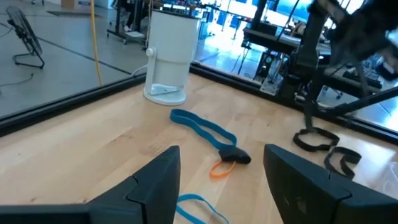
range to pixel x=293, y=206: 7.9 cm
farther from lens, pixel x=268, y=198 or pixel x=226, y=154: Pixel x=226, y=154
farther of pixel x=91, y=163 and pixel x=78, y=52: Pixel x=78, y=52
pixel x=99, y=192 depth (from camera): 27.7 cm
